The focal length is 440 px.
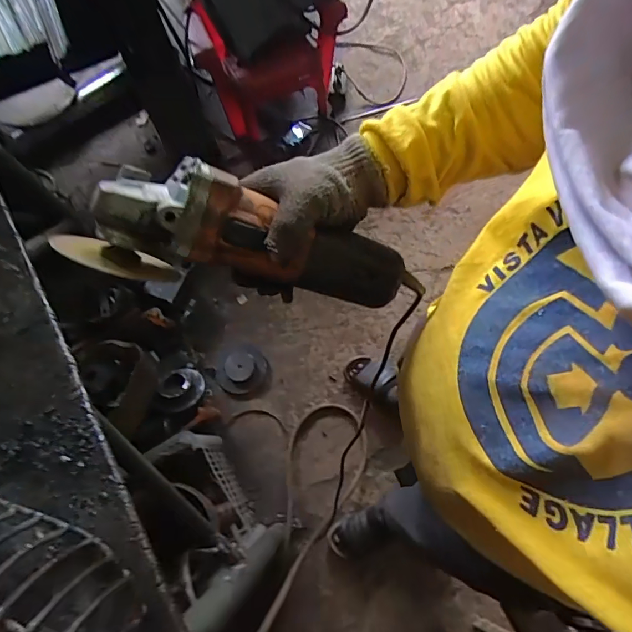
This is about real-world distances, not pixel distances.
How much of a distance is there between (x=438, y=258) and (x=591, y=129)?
1213 mm

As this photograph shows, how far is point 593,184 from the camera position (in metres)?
0.17

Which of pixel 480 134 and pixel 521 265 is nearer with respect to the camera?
pixel 521 265

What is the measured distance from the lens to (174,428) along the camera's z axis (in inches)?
43.42

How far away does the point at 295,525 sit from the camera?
113.6 centimetres

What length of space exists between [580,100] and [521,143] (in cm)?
18.5

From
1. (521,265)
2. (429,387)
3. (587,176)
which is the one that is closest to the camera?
(587,176)

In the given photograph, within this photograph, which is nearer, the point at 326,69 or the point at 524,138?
the point at 524,138

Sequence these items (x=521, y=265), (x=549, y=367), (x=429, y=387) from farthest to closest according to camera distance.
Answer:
(x=429, y=387) → (x=521, y=265) → (x=549, y=367)

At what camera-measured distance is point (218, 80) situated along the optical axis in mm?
1317

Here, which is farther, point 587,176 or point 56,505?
point 56,505

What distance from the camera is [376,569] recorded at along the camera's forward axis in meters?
1.12

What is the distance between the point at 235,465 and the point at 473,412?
104.9 centimetres

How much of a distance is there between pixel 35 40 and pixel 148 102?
0.38m

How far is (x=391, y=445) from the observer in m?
1.24

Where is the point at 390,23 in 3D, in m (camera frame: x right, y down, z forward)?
(0.274, -1.081, 1.622)

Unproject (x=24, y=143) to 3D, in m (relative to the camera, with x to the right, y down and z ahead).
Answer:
(-0.917, -0.541, 1.379)

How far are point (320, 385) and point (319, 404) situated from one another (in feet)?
0.20

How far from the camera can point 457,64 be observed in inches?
62.27

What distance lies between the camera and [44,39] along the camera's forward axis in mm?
1082

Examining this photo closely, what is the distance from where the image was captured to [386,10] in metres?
1.64

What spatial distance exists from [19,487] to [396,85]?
5.399ft

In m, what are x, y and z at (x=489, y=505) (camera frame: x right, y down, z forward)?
(0.100, 0.110, 0.253)
